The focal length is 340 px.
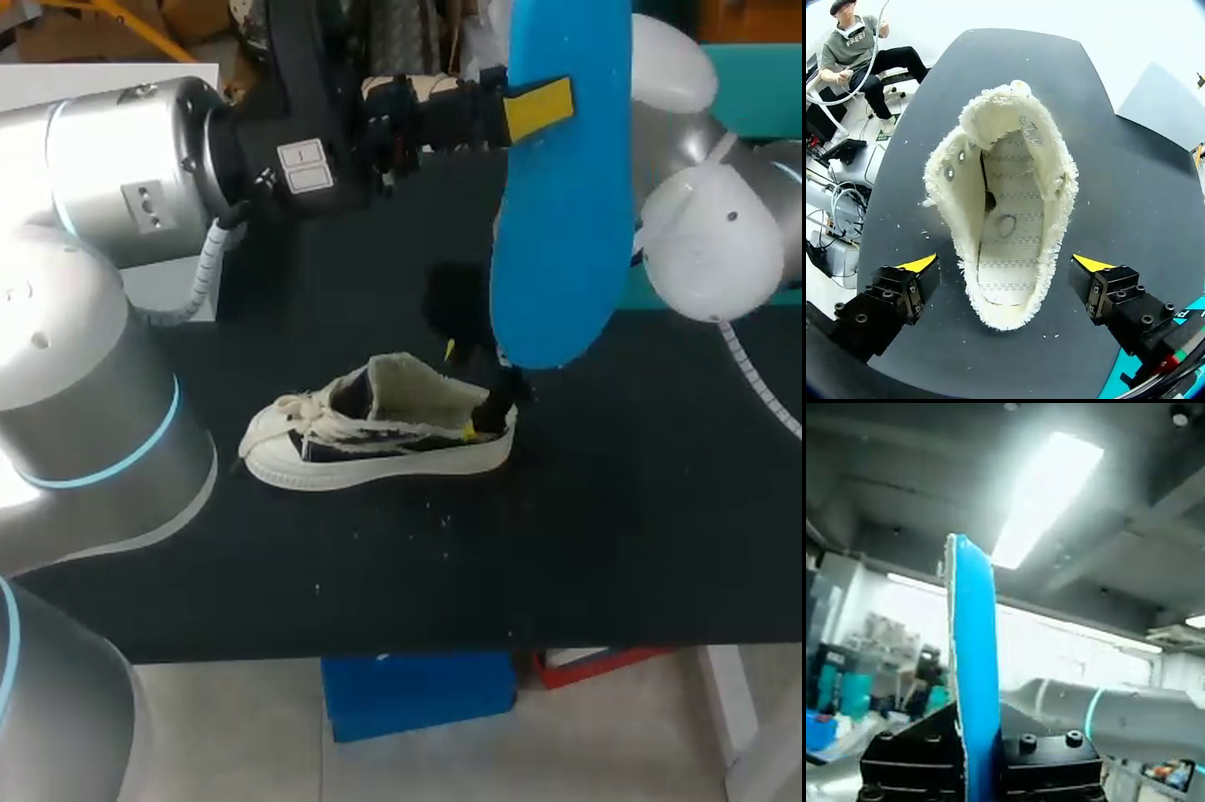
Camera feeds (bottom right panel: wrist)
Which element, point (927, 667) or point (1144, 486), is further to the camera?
point (927, 667)

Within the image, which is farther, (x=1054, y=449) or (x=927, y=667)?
(x=927, y=667)

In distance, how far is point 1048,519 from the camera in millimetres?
2371

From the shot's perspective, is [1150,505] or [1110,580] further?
[1110,580]

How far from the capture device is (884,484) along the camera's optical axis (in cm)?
318.7

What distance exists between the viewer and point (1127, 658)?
16.158 feet

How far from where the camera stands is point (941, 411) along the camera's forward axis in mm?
2198

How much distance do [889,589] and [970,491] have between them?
222.8 centimetres

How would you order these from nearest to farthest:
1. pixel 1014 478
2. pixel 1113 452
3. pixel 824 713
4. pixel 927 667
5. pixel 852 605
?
pixel 824 713 < pixel 1113 452 < pixel 1014 478 < pixel 927 667 < pixel 852 605

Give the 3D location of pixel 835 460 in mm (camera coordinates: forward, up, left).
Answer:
(2943, 1465, 1752)

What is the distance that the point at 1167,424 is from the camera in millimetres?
1769

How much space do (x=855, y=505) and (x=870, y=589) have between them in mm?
1257

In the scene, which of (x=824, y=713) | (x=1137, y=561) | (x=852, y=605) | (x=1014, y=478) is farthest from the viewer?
(x=852, y=605)

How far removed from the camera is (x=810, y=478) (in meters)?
2.96

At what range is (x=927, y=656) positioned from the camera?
4084 mm

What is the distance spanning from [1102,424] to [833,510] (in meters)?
3.19

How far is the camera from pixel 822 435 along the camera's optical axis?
2556 mm

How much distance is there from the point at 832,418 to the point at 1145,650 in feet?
16.84

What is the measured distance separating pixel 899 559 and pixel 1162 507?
3383mm

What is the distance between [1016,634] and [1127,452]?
3.08 metres

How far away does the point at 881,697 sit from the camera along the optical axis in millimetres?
3870

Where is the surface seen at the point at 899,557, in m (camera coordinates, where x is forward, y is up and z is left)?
(4.346, 0.595, 1.431)

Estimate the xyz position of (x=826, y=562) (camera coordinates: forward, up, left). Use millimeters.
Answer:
(4356, 558, 2596)
